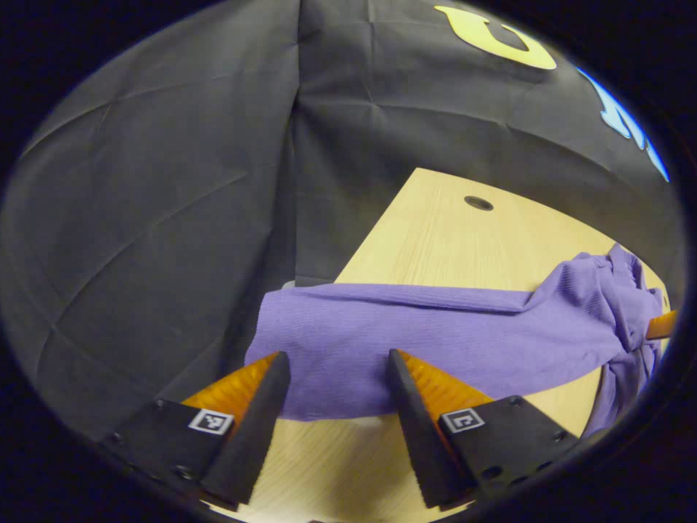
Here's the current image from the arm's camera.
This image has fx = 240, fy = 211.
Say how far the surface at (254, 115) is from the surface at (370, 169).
I get 40.5 cm.

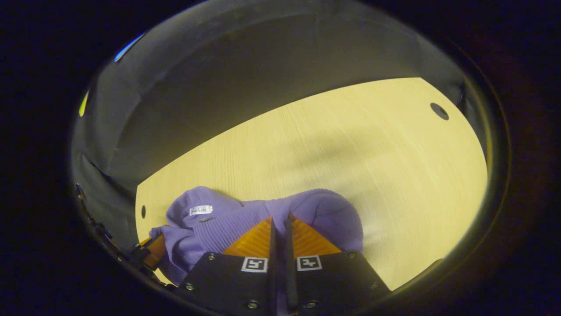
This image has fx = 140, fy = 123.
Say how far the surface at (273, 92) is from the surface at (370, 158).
I get 22.4 cm.

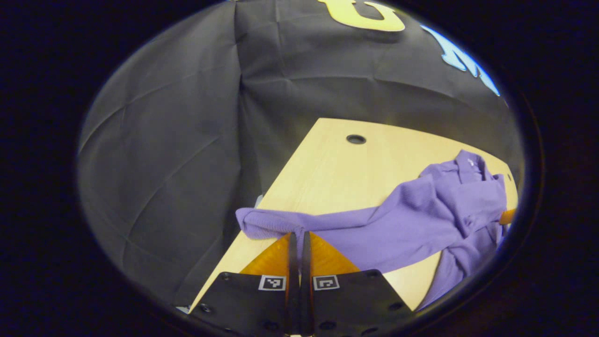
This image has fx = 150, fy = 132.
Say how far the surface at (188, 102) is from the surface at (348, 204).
I get 69.7 cm.

